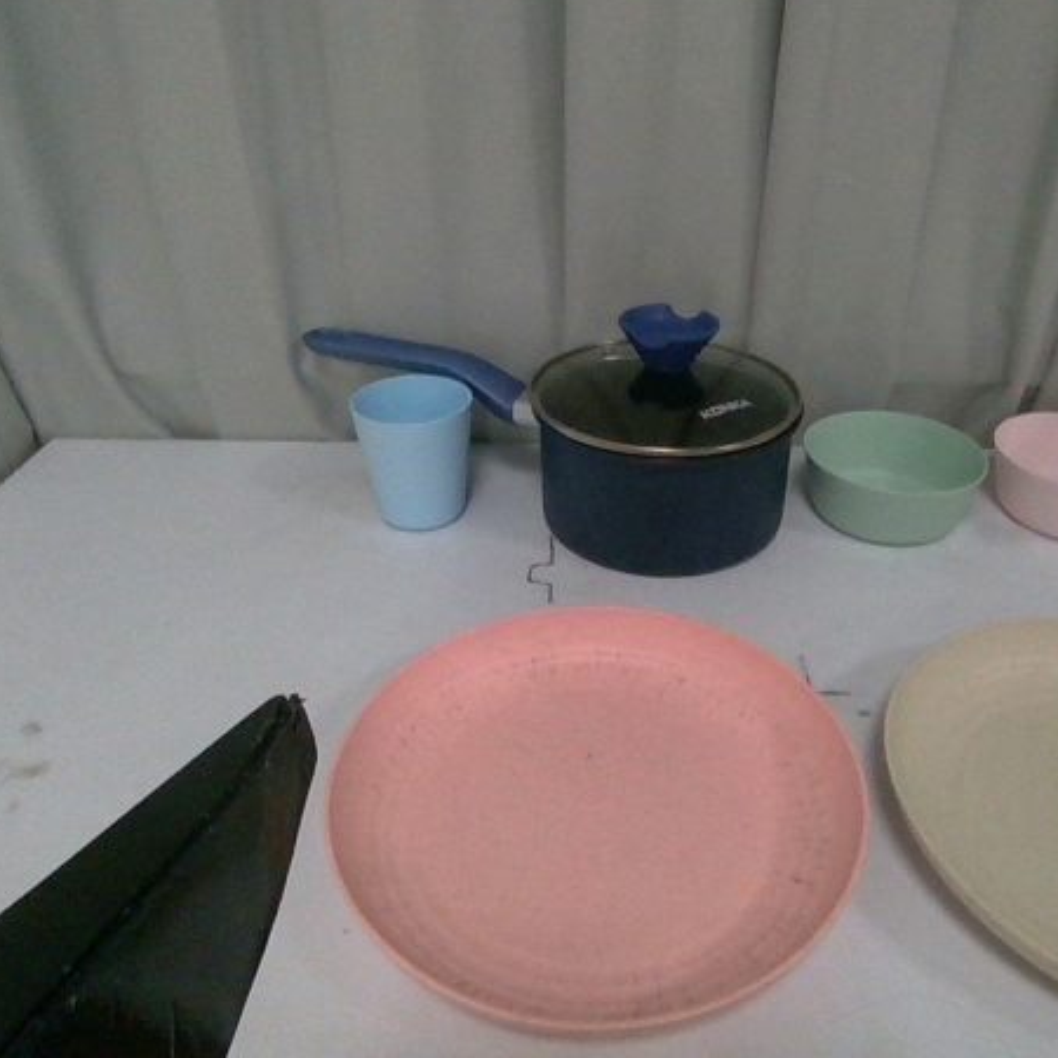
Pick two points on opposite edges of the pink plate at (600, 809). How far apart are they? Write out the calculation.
Real size ~ 21.9 cm
Opposite edges: (330, 820), (866, 820)
Apparent size = 866 - 330 = 536 px
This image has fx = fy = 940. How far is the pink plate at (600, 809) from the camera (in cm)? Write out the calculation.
Depth = focal length * real size / apparent size = 940 * 21.9 / 536 = 38.4 cm
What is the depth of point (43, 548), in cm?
59.6
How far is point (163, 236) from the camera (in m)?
0.608
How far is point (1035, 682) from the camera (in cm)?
46.9
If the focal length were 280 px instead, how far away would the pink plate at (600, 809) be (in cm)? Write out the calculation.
Depth = focal length * real size / apparent size = 280 * 21.9 / 536 = 11.4 cm
